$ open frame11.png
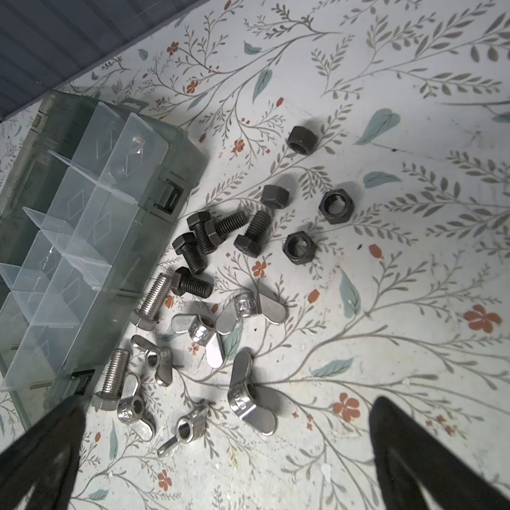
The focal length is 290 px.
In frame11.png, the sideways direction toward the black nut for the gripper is right.
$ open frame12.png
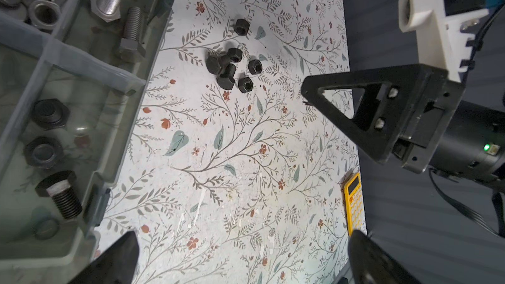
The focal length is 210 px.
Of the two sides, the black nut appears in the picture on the left.
